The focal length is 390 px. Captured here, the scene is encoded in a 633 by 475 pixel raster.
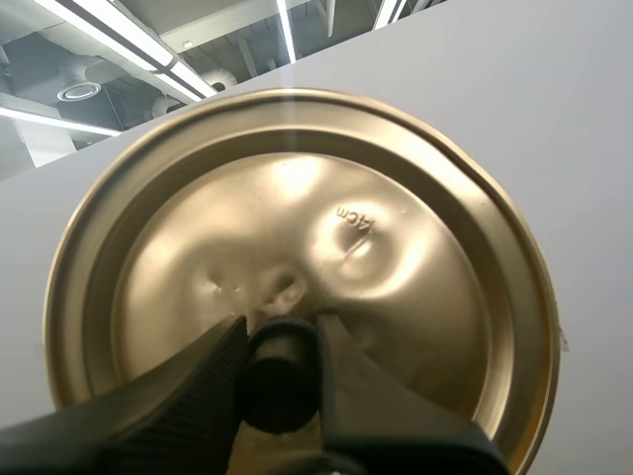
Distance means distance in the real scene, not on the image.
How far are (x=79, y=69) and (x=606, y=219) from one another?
1.673 m

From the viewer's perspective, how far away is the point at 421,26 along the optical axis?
0.335 meters

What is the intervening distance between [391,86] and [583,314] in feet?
0.825

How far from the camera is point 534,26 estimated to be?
0.333m

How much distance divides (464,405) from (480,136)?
0.811 feet

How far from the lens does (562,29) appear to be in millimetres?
332

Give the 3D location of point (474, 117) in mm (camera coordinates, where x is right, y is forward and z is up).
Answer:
(128, 325, 101)

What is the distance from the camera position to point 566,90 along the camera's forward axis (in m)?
0.325

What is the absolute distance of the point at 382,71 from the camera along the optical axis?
328 millimetres

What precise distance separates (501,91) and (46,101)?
5.326ft

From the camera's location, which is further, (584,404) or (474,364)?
(584,404)

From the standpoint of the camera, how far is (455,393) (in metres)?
0.142

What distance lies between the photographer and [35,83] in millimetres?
1373

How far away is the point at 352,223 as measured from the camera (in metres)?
0.142

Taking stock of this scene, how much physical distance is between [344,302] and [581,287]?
276mm

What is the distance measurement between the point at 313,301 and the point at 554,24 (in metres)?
0.352

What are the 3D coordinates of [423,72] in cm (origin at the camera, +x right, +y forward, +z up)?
(8.6, 32.9, 14.1)

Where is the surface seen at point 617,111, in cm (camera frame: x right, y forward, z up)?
(24.9, 32.2, 10.6)

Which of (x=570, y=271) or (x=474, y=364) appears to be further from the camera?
(x=570, y=271)

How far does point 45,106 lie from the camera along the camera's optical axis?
55.62 inches

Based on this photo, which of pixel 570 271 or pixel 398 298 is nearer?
pixel 398 298
